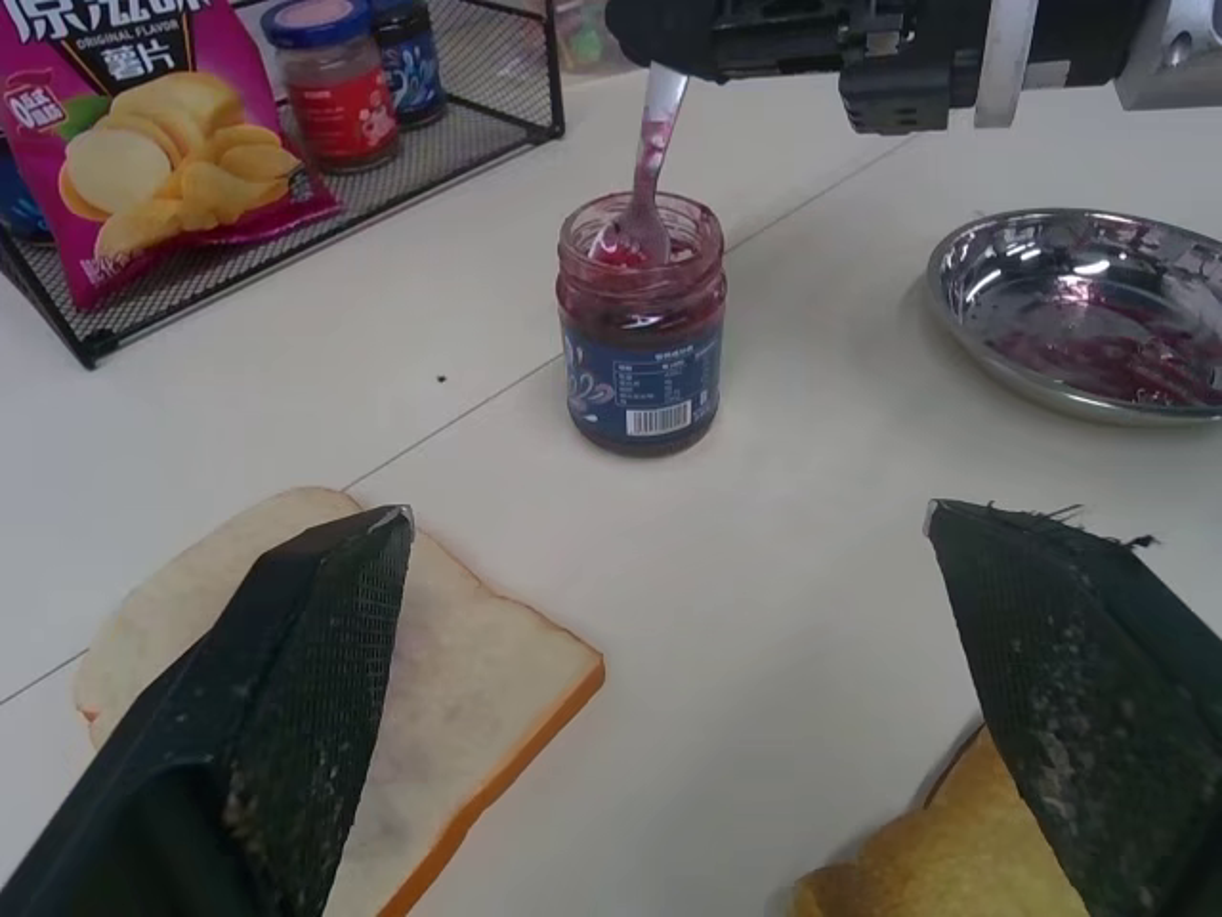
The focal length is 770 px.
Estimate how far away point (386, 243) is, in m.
0.40
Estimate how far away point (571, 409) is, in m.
0.29
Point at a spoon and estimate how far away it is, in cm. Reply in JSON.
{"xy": [634, 239], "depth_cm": 24.0}
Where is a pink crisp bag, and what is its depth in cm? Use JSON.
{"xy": [138, 113], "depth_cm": 32.0}
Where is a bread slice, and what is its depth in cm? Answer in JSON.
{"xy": [489, 679], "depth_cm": 21.3}
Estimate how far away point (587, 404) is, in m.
0.27
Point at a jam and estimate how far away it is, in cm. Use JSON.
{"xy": [638, 323], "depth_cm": 24.0}
